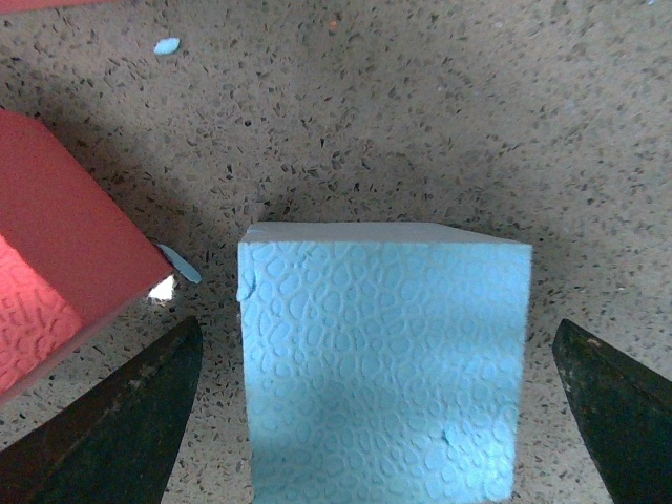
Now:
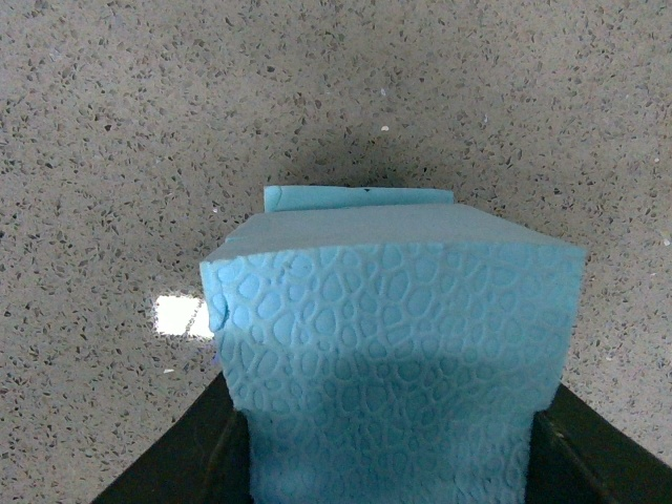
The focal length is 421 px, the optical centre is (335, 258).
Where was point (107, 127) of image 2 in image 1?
[593, 202]
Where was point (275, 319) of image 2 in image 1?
moved
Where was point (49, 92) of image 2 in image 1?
[552, 148]
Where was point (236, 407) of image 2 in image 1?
on the gripper
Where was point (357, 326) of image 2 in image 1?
moved
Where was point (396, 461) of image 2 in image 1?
moved
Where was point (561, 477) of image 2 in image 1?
on the gripper
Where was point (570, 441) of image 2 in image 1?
on the gripper
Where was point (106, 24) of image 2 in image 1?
[632, 91]
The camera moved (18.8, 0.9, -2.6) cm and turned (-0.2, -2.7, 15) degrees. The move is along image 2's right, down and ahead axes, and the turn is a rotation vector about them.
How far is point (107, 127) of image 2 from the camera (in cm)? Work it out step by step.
Same point in image 1: (593, 202)
Lens distortion: small
With the camera's turn undone = (593, 202) rotated by (0.2, 2.7, -15) degrees = (597, 129)
Parallax in x = 597 - 107 = 490 px
Pixels from centre = 597 - 335 = 262 px
Depth = (focal length * move right - pixels from centre * move ahead) / parallax = (421 * 18.8 - 262 * (-2.6)) / 490 = (7914.8 - (-681.2)) / 490 = 8596 / 490 = 17.5 cm
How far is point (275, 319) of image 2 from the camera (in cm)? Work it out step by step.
Same point in image 1: it moved, so can't triangulate
Estimated depth ≈ 6.7 cm
